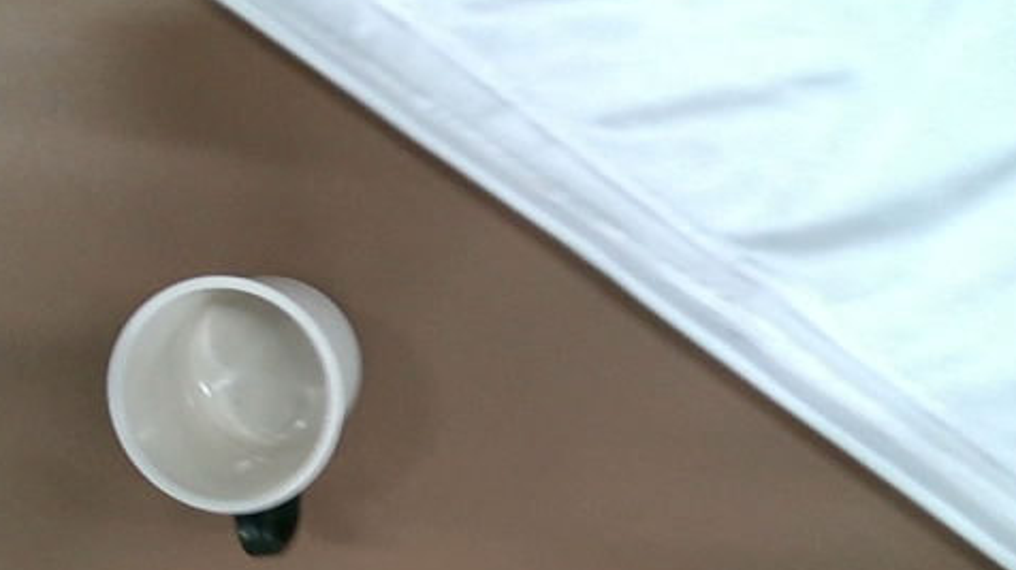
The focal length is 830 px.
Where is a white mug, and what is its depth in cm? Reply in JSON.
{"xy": [235, 372], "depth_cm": 38.1}
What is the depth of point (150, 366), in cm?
34.4
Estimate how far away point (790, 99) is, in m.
0.364
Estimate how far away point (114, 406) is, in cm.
32.4
